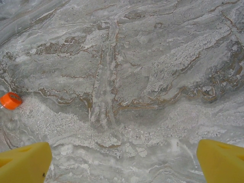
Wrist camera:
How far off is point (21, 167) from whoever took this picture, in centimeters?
6.9 centimeters
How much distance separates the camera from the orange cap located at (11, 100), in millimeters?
266 millimeters
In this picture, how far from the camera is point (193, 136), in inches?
7.8 inches
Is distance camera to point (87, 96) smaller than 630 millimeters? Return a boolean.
true
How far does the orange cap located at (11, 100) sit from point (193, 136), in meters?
0.308 meters
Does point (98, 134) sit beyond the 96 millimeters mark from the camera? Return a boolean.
true
